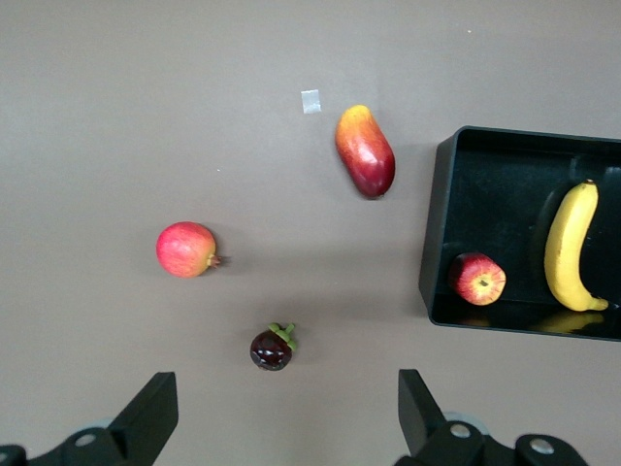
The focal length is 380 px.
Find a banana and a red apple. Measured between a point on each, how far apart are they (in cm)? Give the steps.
Banana: at (574, 216), depth ≈ 50.1 cm
Red apple: at (477, 279), depth ≈ 49.2 cm
Difference across the image ≈ 15.9 cm
Depth difference = 50.1 - 49.2 = 0.9 cm
Straight-line distance = sqrt(difference across the image^2 + depth difference^2) = sqrt(15.9^2 + 0.9^2) = 15.9 cm
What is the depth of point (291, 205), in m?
0.543
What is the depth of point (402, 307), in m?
0.568
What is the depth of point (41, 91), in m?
0.526
